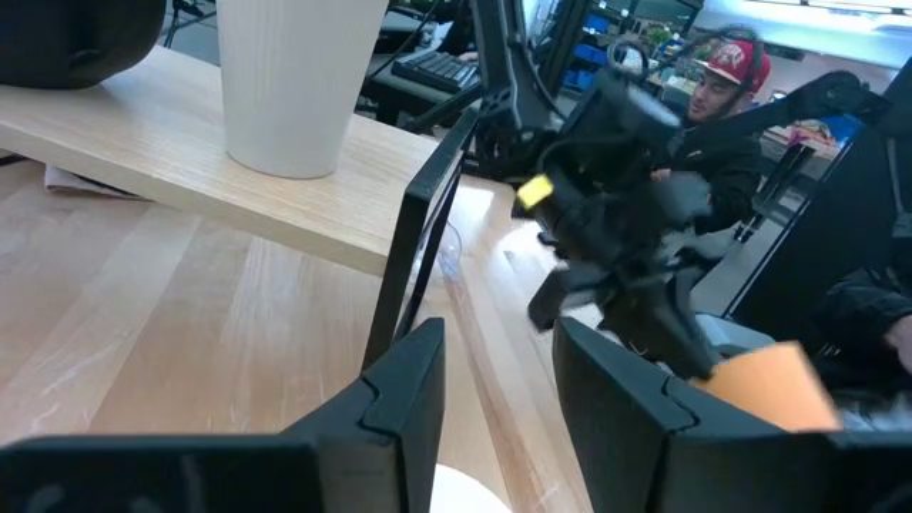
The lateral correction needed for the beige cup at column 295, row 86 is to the left.
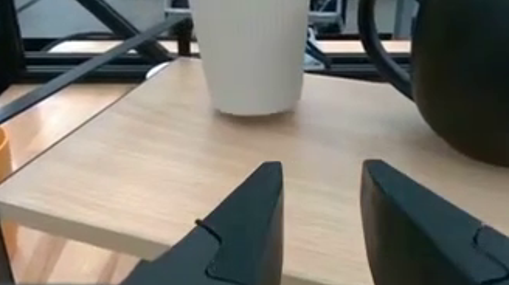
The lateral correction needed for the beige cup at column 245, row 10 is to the left.
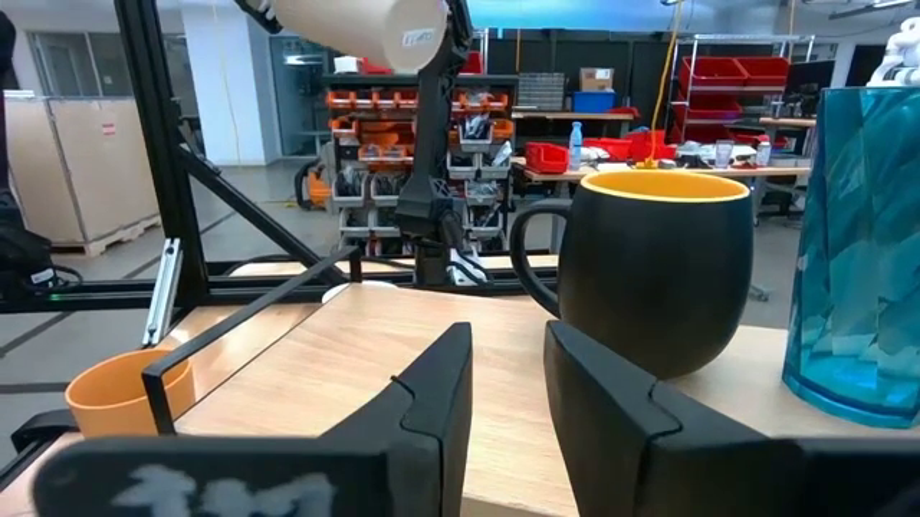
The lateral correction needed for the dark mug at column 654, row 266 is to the right.
